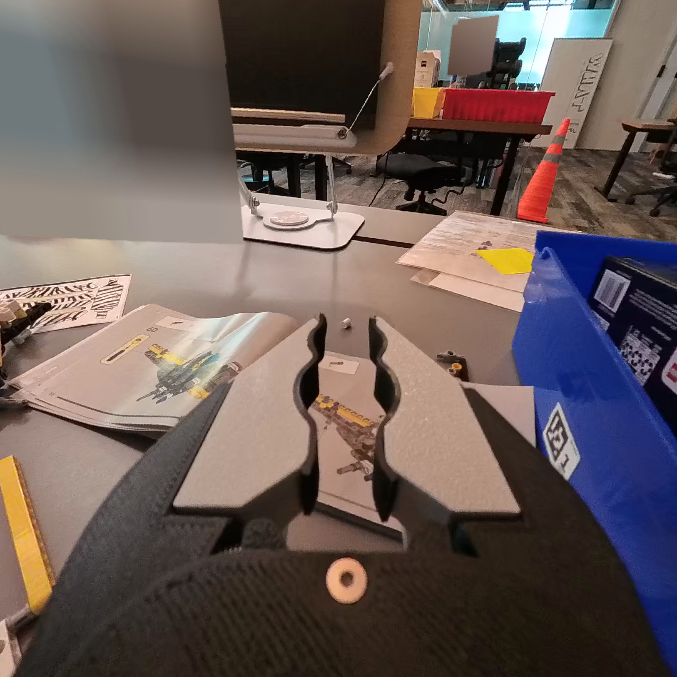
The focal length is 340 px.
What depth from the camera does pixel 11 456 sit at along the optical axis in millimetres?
205

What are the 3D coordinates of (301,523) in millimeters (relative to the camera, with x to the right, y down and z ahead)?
(-20, 100, 178)

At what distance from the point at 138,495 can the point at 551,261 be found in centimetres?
25.0

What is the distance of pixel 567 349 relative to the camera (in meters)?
0.18

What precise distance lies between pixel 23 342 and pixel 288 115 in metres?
0.35

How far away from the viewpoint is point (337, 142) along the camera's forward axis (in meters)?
0.40

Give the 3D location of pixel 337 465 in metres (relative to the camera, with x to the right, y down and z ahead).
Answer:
(0.000, 0.078, 0.203)

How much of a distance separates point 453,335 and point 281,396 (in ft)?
0.85

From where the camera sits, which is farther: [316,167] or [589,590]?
[316,167]

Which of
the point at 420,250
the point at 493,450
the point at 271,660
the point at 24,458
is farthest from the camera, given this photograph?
the point at 420,250

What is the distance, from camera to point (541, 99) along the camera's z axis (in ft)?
4.29

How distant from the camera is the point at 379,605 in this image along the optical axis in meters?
0.05

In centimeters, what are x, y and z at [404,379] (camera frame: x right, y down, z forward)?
(1.9, 1.2, 9.6)

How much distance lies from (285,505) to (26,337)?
0.36 meters

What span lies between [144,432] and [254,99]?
0.38 metres

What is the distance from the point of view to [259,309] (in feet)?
1.15

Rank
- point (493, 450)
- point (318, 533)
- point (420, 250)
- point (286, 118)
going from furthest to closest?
1. point (420, 250)
2. point (286, 118)
3. point (318, 533)
4. point (493, 450)

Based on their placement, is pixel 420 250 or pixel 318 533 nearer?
pixel 318 533

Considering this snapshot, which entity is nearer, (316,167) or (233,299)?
(233,299)

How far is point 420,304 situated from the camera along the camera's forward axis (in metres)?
0.36

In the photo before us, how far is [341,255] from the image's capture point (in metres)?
0.47

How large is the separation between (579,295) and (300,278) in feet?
0.97

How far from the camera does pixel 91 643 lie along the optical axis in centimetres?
4.4
